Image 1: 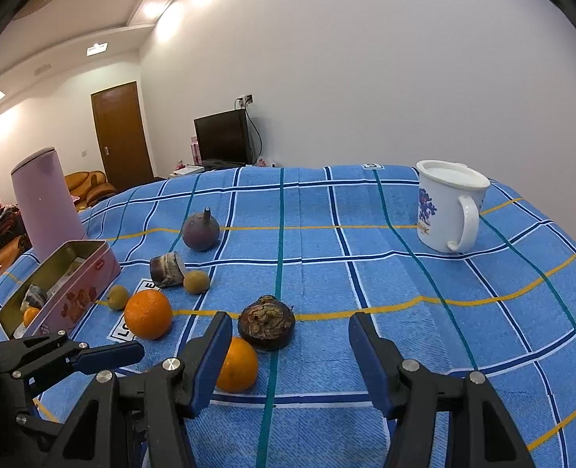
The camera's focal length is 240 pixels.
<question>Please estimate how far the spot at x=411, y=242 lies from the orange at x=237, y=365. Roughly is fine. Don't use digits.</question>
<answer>twenty-five centimetres</answer>
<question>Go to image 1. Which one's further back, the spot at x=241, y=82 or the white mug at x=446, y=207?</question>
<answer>the spot at x=241, y=82</answer>
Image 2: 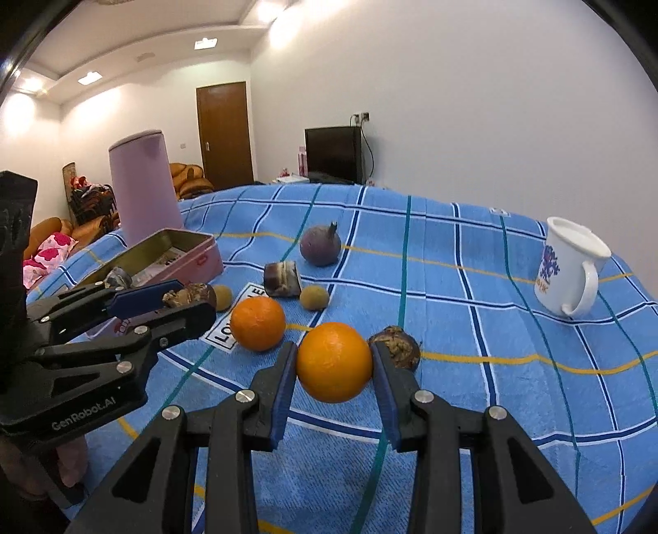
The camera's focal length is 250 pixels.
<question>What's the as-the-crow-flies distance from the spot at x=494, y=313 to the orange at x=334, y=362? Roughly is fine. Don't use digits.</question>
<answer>twenty centimetres</answer>
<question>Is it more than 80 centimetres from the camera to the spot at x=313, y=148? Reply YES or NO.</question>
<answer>YES</answer>
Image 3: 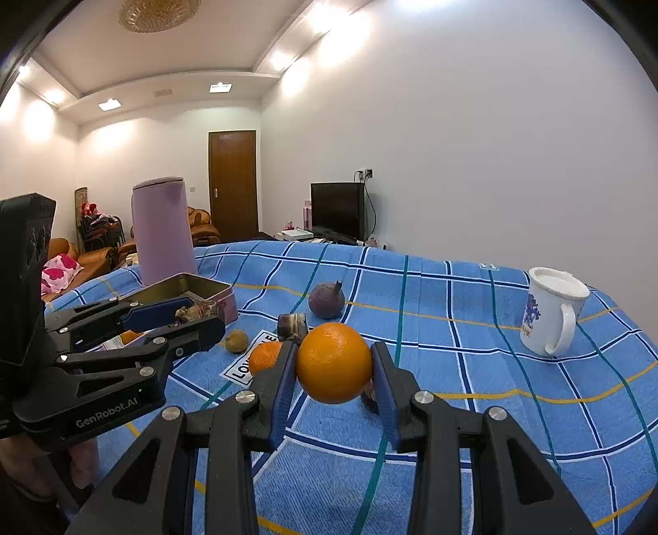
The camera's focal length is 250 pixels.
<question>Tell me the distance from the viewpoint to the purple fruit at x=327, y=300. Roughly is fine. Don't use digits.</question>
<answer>thirty-four centimetres</answer>
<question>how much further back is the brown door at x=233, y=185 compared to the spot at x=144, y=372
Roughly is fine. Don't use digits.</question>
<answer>three hundred ninety-one centimetres</answer>
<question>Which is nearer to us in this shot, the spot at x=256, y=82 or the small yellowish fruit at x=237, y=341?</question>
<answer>the small yellowish fruit at x=237, y=341</answer>
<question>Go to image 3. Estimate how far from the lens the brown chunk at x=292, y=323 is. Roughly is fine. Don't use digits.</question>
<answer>twenty-eight centimetres</answer>
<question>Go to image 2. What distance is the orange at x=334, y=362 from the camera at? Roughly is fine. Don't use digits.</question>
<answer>ten centimetres</answer>
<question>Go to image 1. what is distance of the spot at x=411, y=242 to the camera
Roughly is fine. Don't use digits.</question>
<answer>twenty-eight centimetres</answer>
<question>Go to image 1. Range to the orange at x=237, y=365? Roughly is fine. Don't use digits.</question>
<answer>thirteen centimetres</answer>
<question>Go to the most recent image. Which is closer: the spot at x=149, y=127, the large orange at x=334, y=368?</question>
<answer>the large orange at x=334, y=368</answer>
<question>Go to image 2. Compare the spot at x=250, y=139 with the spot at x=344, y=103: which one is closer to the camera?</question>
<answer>the spot at x=344, y=103</answer>
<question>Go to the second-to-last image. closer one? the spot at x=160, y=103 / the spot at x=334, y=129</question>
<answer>the spot at x=334, y=129</answer>
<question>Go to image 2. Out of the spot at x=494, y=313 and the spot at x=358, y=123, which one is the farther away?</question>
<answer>the spot at x=358, y=123</answer>
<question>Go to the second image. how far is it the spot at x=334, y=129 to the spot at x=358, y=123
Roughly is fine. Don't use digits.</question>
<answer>nineteen centimetres</answer>
